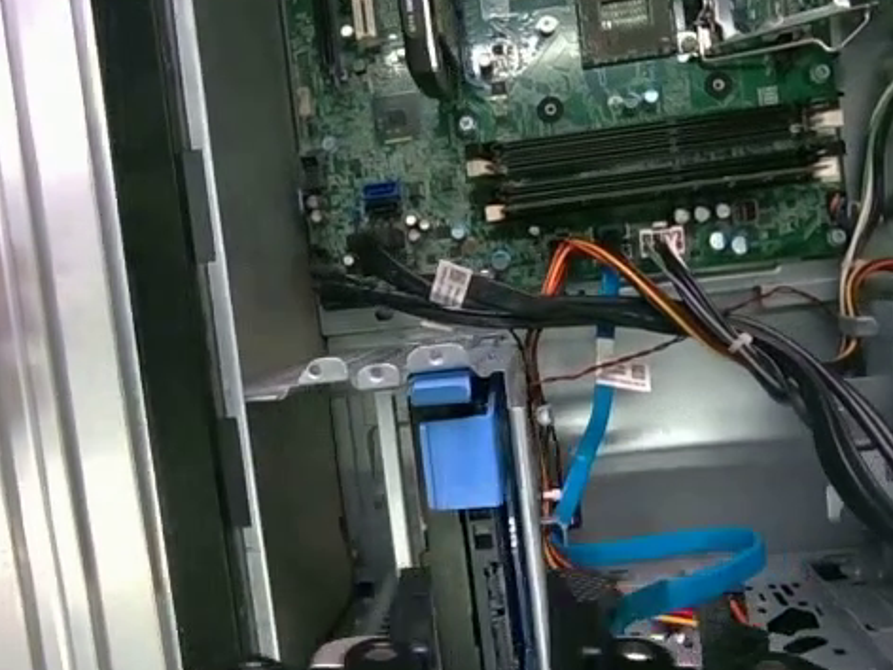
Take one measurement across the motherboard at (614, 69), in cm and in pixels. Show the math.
Actual span: about 24.8 cm
Edge pixels: (292, 69), (835, 69)
Span in the image = 835 - 292 = 543 px
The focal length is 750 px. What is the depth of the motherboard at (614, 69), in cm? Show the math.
Distance = focal length * actual span / span in the image = 750 * 24.8 / 543 = 34.3 cm
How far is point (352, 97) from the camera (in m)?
0.359
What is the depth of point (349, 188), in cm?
36.1
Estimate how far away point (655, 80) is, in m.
0.341
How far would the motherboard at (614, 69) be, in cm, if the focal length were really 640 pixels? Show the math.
Distance = focal length * actual span / span in the image = 640 * 24.8 / 543 = 29.2 cm
